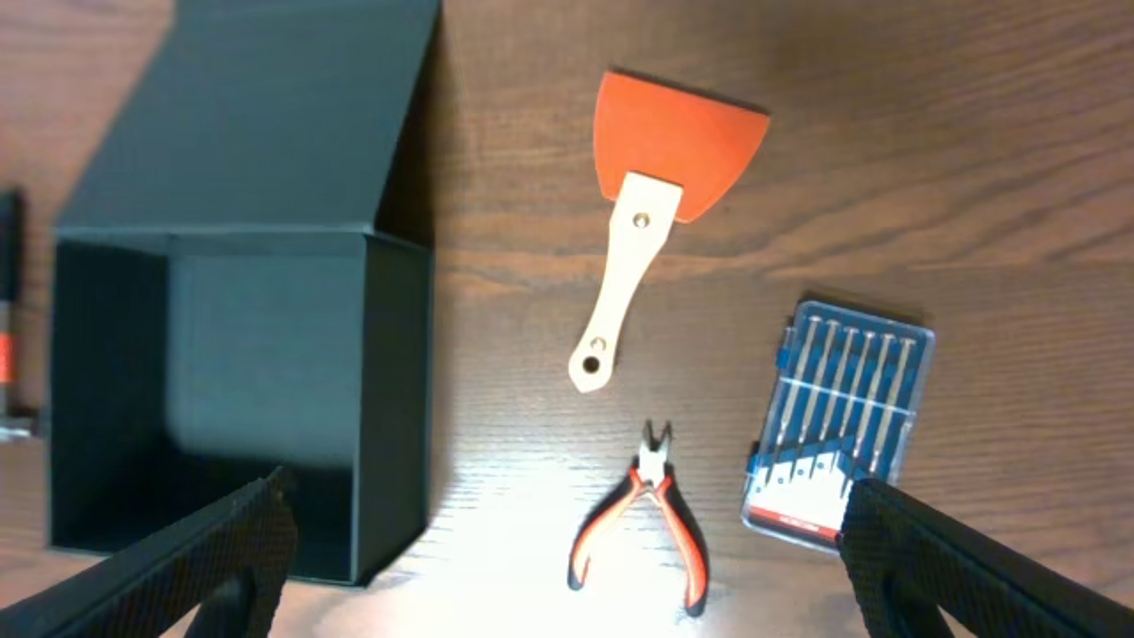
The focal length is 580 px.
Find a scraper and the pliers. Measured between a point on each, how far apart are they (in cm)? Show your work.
Scraper: pixel (679, 140), depth ≈ 33.0 cm
Pliers: pixel (647, 479), depth ≈ 34.1 cm
Gap in the image plane ≈ 19.8 cm
Depth gap = 34.1 - 33.0 = 1.1 cm
Distance = sqrt(gap in the image plane^2 + depth gap^2) = sqrt(19.8^2 + 1.1^2) = 19.8 cm
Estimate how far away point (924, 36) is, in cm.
31.5
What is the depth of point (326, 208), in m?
0.296
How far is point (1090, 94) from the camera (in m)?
0.300
